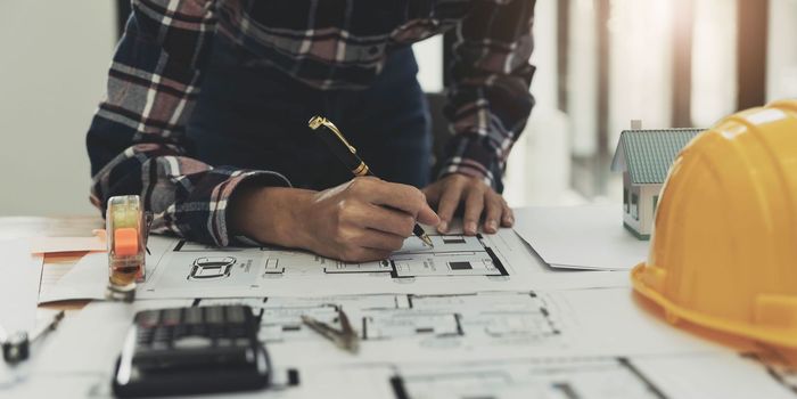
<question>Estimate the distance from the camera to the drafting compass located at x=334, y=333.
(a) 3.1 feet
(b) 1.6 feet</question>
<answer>(a) 3.1 feet</answer>
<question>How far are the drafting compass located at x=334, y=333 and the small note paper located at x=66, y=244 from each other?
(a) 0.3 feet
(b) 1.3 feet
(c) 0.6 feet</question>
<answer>(b) 1.3 feet</answer>
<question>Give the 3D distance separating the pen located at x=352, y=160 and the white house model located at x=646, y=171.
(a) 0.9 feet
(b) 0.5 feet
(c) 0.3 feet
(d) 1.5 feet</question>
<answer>(a) 0.9 feet</answer>
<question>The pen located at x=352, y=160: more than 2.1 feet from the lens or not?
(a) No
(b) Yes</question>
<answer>(b) Yes</answer>
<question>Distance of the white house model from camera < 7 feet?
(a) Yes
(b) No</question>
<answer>(a) Yes</answer>
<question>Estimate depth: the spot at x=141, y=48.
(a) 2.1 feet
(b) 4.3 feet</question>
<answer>(b) 4.3 feet</answer>
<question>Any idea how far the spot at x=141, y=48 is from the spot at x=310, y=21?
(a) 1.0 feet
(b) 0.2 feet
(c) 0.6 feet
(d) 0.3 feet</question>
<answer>(c) 0.6 feet</answer>
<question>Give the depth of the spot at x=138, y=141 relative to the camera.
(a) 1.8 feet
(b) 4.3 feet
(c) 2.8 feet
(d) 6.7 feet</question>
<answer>(b) 4.3 feet</answer>
